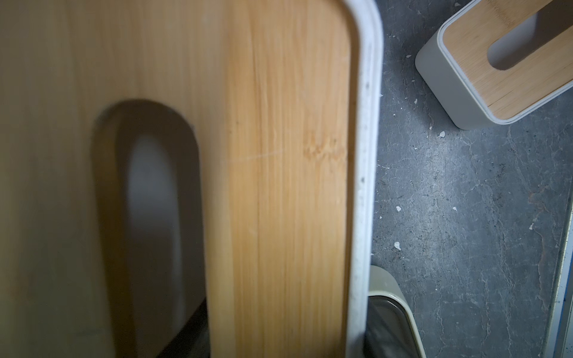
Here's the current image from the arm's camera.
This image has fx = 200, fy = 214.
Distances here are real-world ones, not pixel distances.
How far from point <259, 304> is point <426, 338>? Tell me briefly.
Close to 0.379 metres.

How far from point <419, 338> is point <301, 235>? Tell me briefly.
Close to 0.286 metres.

How far from point <54, 234> is point <327, 342>? Tell me briefly.
Close to 0.090 metres.

Range to point <327, 342>? Tell me briefly.
Approximately 0.061 metres.

Which is the more distant of point <419, 338> and point <259, 304>? Answer in a sentence.
It's point <419, 338>.

